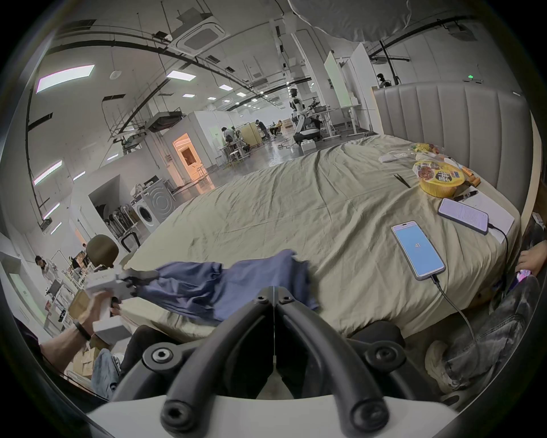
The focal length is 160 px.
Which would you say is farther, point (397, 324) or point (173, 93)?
point (173, 93)

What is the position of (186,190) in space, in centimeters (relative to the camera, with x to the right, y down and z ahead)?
(-351.0, -115.4, 584.5)

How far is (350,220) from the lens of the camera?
0.400 metres

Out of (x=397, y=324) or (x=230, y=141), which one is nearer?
(x=397, y=324)

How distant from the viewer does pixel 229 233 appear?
0.582 metres

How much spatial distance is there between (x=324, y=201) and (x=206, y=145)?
24.614 ft

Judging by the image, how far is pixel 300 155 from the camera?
10.726 feet

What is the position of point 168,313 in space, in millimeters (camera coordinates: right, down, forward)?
(-299, 268, 347)

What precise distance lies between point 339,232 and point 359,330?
240mm

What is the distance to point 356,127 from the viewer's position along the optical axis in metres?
3.576

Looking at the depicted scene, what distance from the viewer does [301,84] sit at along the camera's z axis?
5652 mm

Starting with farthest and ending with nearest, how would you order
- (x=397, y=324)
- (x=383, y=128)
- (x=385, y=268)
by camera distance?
1. (x=383, y=128)
2. (x=385, y=268)
3. (x=397, y=324)

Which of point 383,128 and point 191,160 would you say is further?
point 191,160

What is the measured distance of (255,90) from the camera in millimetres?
6096

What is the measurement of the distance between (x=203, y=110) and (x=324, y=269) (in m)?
8.505

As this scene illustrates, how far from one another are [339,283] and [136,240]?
6.058ft

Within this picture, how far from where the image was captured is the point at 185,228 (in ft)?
2.714

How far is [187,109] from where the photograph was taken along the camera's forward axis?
5.847m

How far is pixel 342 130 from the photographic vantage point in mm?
4020

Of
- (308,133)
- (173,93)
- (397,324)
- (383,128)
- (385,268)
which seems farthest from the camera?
(173,93)

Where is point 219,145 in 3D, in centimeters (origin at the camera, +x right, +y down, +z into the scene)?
(-257.9, -346.2, 688.8)

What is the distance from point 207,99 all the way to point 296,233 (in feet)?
28.038

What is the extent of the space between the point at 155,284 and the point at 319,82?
6539 millimetres
